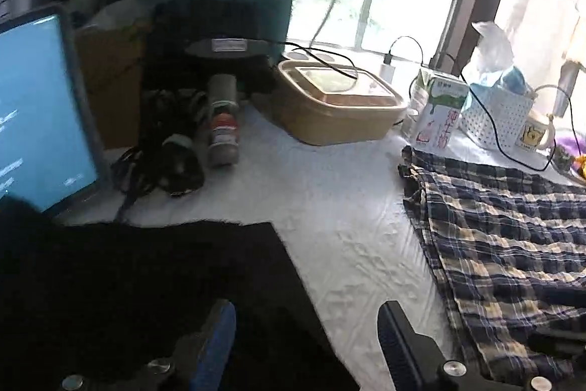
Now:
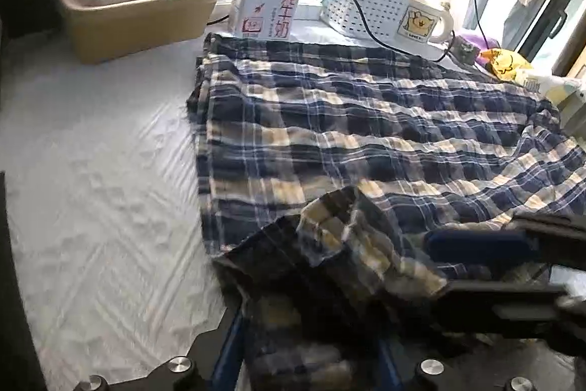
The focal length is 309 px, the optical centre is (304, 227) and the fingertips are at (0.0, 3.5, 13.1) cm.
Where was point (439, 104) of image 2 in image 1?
[550, 214]
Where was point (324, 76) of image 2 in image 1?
[483, 191]
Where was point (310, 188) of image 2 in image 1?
[489, 268]
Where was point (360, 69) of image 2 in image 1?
[502, 185]
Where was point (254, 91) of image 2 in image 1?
[447, 200]
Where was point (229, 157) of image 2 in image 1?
[444, 244]
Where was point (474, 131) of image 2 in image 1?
[572, 235]
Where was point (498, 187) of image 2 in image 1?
out of view
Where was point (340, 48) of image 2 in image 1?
[490, 168]
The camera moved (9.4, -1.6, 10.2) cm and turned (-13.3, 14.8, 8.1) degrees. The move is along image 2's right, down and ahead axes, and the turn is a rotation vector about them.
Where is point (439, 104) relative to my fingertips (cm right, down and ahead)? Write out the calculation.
Match in image 1: (550, 214)
Lens distortion: too large to triangulate
Estimated depth: about 26.7 cm
Right of the camera: about 13.4 cm
Down from the camera: about -12.2 cm
From the fingertips = (right, down, depth) - fingertips = (13.4, -12.2, 26.7) - (0.0, 3.5, 13.1) = (13.4, -15.7, 13.6) cm
Would closing now pinch that exact spot? no
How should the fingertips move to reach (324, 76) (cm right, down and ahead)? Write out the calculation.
Match in image 1: (483, 191)
Lens distortion: too large to triangulate
Estimated depth: about 23.4 cm
Right of the camera: about 1.7 cm
Down from the camera: about -12.5 cm
From the fingertips = (right, down, depth) - fingertips = (1.7, -12.5, 23.4) - (0.0, 3.5, 13.1) = (1.7, -16.0, 10.3) cm
Would closing now pinch that exact spot? no
